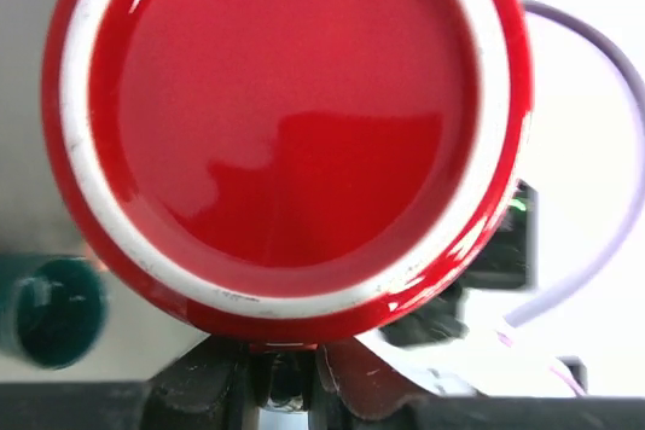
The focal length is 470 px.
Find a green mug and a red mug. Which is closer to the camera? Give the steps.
Green mug: pixel (36, 307), depth ≈ 41.2 cm
Red mug: pixel (286, 132), depth ≈ 9.7 cm
Comparison: 9.7 < 41.2
Closer: red mug
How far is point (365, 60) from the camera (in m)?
0.094
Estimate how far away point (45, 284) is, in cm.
41.0
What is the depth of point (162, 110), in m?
0.096
